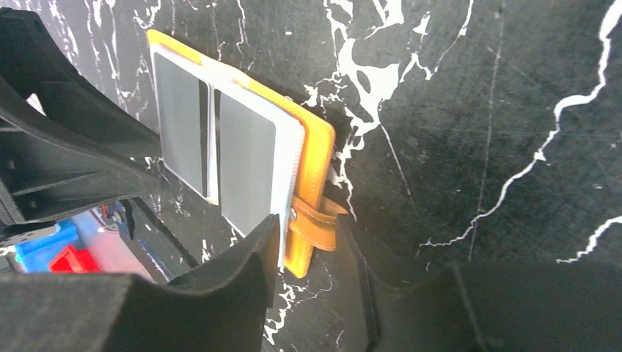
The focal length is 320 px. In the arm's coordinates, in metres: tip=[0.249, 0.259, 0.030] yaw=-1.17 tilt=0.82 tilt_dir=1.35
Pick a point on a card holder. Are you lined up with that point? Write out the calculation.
Card holder: at (316, 209)
Going straight down, the gripper lands at: (313, 216)
Gap right in the image ≈ -0.001 m
Gap up in the image ≈ 0.002 m
Image right, in the arm's axes = (cos(yaw), sin(yaw)) = (cos(-1.17), sin(-1.17)) = (0.390, -0.921)
Image up, in the arm's axes = (-sin(yaw), cos(yaw)) = (0.921, 0.390)
Move = gap right * image right + gap up * image up = -0.001 * (0.390, -0.921) + 0.002 * (0.921, 0.390) = (0.001, 0.002) m
New position = tip + move = (0.249, 0.259) + (0.001, 0.002) = (0.250, 0.261) m
Length of the move = sqrt(0.001^2 + 0.002^2) = 0.002 m
Lined up (within 0.02 m)? 0.002 < 0.02, so yes
